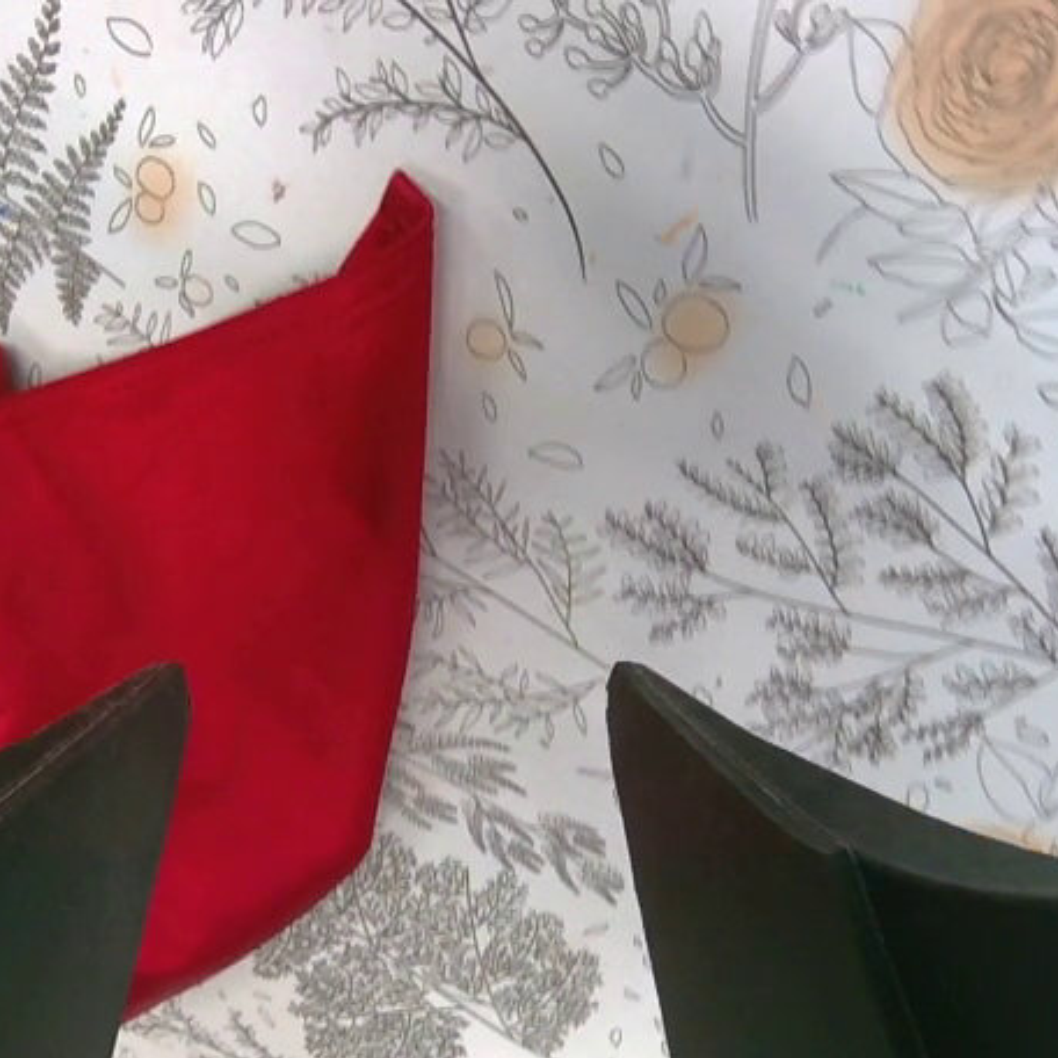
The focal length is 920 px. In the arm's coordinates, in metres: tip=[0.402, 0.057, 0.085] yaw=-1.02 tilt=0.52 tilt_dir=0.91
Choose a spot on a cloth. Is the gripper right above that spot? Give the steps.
Cloth: pixel (193, 504)
Spot straight below the gripper: (457, 537)
Offset right in the picture: about -0.060 m
Offset up in the picture: about 0.007 m
Picture right, in the arm's axes = (cos(yaw), sin(yaw)) = (cos(-1.02), sin(-1.02)) = (0.523, -0.852)
Picture up, in the arm's axes = (-sin(yaw), cos(yaw)) = (0.852, 0.523)
Move = offset right * picture right + offset up * picture up = -0.060 * (0.523, -0.852) + 0.007 * (0.852, 0.523) = (-0.025, 0.055) m
Target = tip + move = (0.402, 0.057) + (-0.025, 0.055) = (0.377, 0.112) m
Length of the move = sqrt((-0.025)^2 + 0.055^2) = 0.060 m
Lined up (within 0.02 m)? 0.060 >= 0.02, so no
